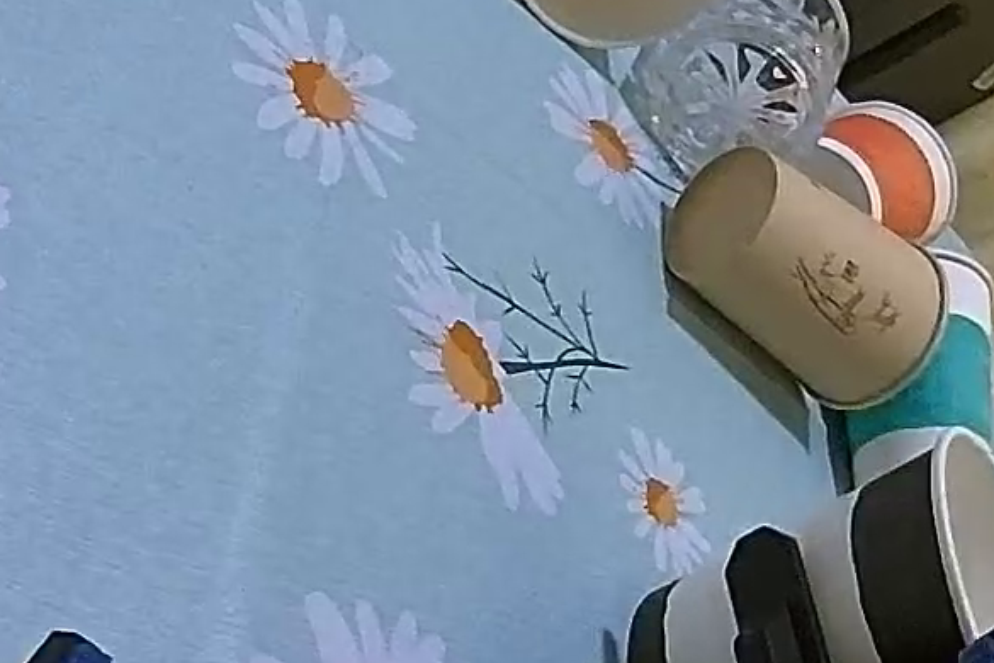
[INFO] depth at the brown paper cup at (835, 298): 336 mm
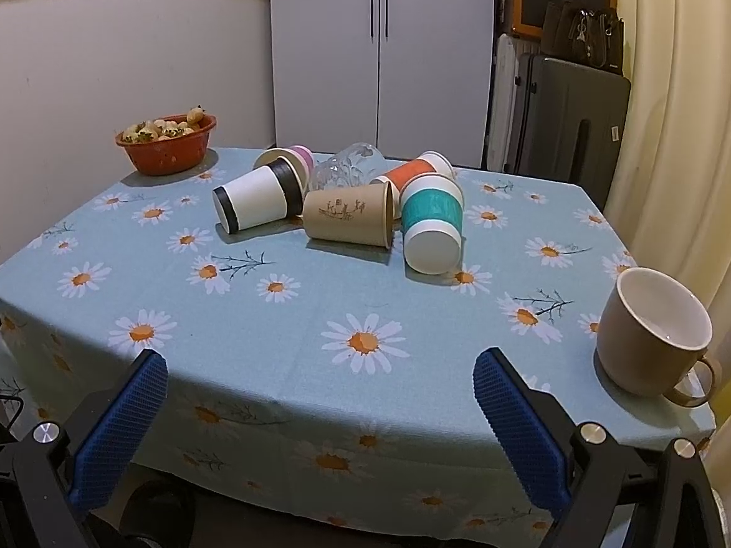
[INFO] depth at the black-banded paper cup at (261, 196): 418 mm
